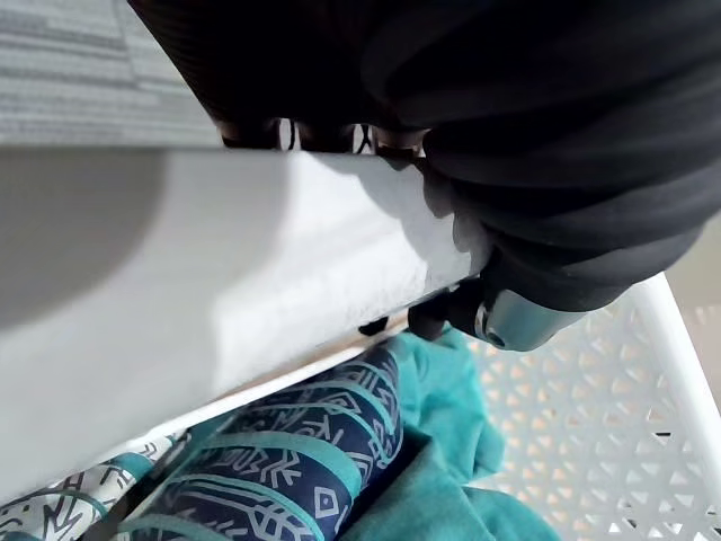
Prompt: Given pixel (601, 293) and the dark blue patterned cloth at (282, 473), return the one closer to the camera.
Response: pixel (601, 293)

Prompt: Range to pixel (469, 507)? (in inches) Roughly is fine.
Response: 5

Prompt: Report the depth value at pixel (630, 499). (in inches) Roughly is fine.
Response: 7

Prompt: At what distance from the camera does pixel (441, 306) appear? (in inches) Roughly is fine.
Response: 4

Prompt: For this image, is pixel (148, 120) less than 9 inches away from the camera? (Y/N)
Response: N

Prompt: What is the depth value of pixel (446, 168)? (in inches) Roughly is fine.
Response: 3

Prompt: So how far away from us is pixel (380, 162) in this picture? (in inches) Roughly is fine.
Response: 3

